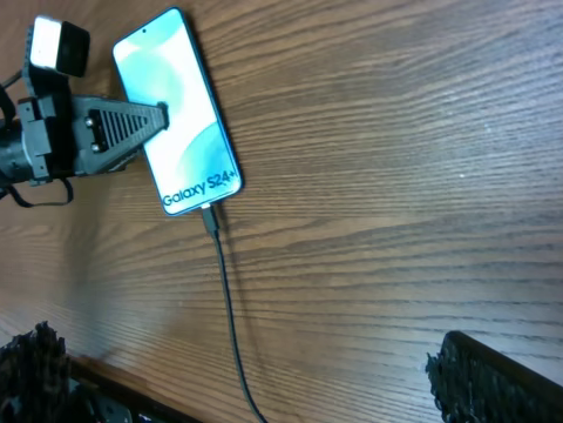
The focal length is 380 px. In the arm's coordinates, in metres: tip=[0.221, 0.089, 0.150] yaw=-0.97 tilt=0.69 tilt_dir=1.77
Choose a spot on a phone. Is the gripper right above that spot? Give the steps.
Phone: at (156, 56)
Spot straight below the gripper: (424, 231)
Error right in the picture ≈ -0.211 m
Error up in the picture ≈ 0.119 m
Picture right, in the arm's axes = (cos(yaw), sin(yaw)) = (cos(-0.97), sin(-0.97)) = (0.565, -0.825)
Picture up, in the arm's axes = (-sin(yaw), cos(yaw)) = (0.825, 0.565)
Move = error right * picture right + error up * picture up = -0.211 * (0.565, -0.825) + 0.119 * (0.825, 0.565) = (-0.021, 0.241) m
New position = tip + move = (0.221, 0.089) + (-0.021, 0.241) = (0.200, 0.330) m
Distance to move = sqrt((-0.021)^2 + 0.241^2) = 0.242 m
Lined up (within 0.02 m)? 0.242 >= 0.02, so no
